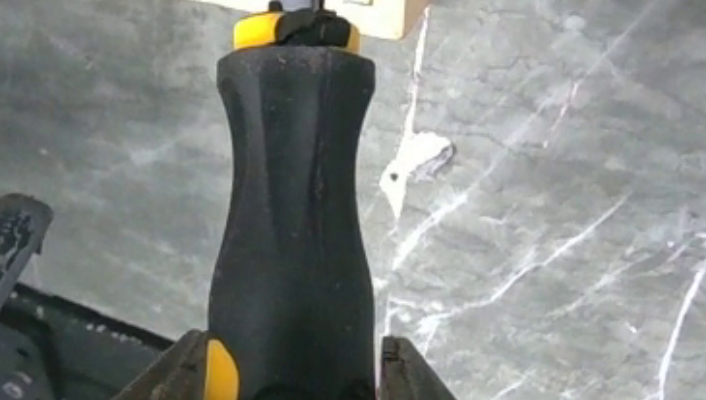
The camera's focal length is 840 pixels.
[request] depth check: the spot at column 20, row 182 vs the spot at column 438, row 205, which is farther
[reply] the spot at column 20, row 182
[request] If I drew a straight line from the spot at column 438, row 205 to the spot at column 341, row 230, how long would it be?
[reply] 4.9 inches
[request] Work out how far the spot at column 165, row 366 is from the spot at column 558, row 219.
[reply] 5.0 inches
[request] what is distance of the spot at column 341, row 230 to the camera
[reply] 4.2 inches
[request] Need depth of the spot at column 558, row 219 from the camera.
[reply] 8.5 inches
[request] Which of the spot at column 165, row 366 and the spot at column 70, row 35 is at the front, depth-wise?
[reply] the spot at column 165, row 366
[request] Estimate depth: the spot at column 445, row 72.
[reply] 7.9 inches
